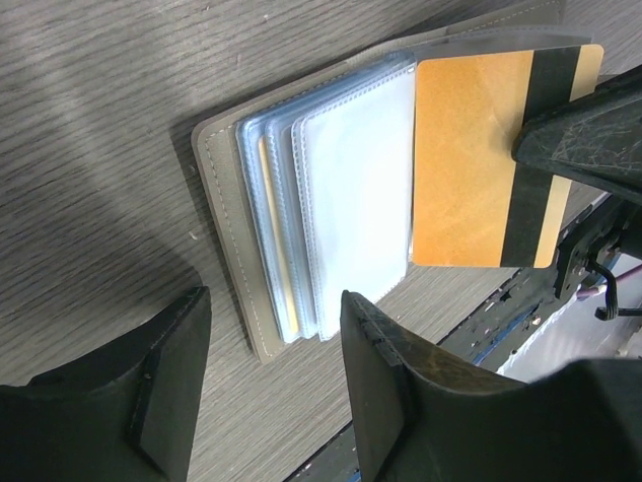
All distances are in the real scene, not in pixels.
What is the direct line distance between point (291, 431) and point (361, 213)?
approximately 131 mm

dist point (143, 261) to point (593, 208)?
approximately 383 mm

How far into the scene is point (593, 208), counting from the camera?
approximately 386 mm

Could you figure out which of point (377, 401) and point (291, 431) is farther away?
point (291, 431)

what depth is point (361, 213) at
approximately 162 mm

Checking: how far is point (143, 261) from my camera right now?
approximately 128 mm

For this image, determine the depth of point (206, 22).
approximately 111 mm

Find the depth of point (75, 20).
approximately 91 mm

